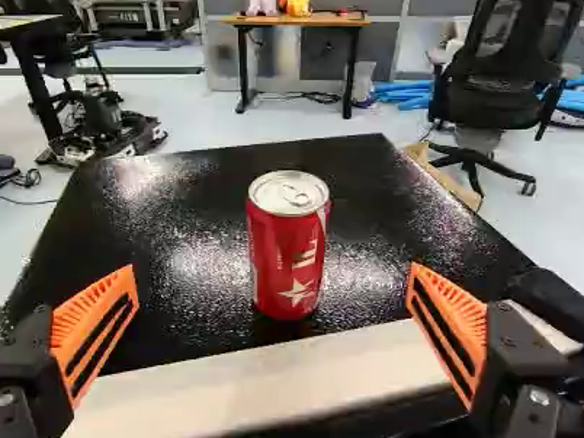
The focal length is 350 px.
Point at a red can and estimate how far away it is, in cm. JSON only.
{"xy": [288, 200], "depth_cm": 22.8}
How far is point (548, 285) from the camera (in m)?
0.283
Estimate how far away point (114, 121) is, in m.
2.150
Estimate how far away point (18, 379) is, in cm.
10.8
